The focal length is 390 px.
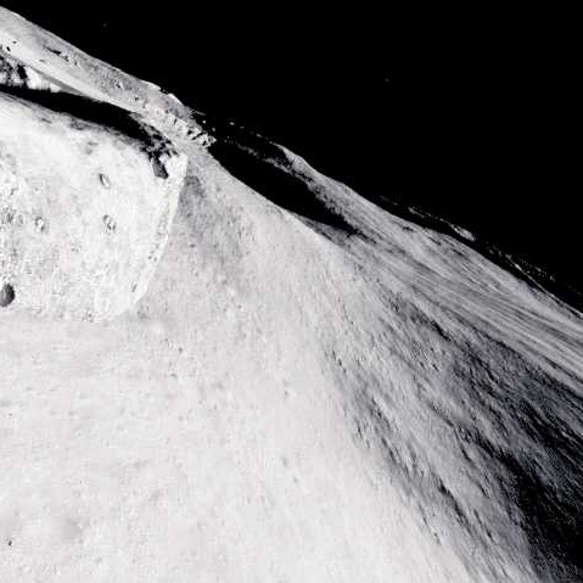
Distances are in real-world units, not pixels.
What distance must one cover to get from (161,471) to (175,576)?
10.2 feet

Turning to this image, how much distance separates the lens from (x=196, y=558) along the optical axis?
364 inches

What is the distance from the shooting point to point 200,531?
33.3 feet

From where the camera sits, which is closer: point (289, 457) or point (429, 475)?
point (289, 457)

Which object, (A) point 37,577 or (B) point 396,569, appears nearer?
(A) point 37,577

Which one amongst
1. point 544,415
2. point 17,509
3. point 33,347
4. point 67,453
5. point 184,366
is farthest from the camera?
point 544,415

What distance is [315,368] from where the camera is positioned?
34.1 m

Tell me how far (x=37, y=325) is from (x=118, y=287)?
4443 millimetres

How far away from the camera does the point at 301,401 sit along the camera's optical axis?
27811 millimetres

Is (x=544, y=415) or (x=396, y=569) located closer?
(x=396, y=569)

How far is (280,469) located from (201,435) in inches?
202

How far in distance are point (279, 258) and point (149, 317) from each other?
2660 centimetres

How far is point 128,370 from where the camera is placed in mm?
14319

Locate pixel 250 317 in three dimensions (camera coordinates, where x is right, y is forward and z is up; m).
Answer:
(-3.16, 31.35, -2.07)

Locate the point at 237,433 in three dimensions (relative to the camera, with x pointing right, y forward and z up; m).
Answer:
(-2.27, 17.31, -6.26)

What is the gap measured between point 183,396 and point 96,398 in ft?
16.0

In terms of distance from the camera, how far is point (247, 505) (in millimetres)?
13081

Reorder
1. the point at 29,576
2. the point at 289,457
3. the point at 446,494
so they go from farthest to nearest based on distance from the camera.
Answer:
the point at 446,494 → the point at 289,457 → the point at 29,576

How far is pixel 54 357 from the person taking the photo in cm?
1168

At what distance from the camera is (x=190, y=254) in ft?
101

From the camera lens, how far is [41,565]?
21.5 ft

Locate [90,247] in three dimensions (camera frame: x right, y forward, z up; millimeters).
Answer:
(-6803, 13988, 1486)

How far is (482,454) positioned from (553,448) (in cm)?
1516
